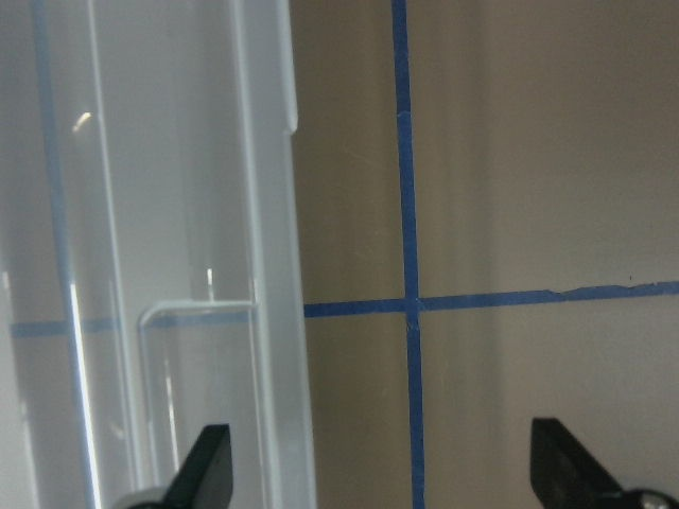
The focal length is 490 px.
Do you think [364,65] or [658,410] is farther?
[658,410]

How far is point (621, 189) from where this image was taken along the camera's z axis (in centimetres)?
36.5

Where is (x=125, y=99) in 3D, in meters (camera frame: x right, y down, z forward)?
(-0.146, -0.105, 0.334)

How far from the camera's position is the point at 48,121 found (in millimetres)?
331

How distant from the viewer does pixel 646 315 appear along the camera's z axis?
37.5 cm

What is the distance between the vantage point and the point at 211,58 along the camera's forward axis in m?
0.34

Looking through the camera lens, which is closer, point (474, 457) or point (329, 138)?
point (329, 138)

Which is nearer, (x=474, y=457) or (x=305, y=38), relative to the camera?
(x=305, y=38)

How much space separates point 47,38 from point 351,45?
20.3 cm

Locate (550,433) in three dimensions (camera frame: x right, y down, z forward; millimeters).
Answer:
(56, 48, 133)

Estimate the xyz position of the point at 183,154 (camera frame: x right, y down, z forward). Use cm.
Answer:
(-10.9, -6.9, 34.1)

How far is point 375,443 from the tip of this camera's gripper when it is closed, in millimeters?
228

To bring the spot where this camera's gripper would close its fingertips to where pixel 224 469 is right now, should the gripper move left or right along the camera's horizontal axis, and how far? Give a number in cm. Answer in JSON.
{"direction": "left", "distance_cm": 4.4}

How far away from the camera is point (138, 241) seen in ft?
1.13

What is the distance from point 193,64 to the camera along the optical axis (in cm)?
33.5

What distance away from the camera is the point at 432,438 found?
374mm

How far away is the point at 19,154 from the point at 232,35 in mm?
165

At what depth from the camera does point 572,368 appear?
37.6cm

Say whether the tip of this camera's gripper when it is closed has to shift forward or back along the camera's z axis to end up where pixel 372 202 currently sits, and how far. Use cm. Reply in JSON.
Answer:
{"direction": "forward", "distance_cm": 19.4}

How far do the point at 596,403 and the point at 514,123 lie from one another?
223 mm

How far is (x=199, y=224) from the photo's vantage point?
1.136 ft

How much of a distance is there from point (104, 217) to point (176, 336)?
97 mm

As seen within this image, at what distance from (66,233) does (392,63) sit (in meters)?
0.26

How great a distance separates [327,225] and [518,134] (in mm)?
153

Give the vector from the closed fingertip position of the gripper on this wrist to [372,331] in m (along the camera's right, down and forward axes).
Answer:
(0.011, -0.001, 0.203)
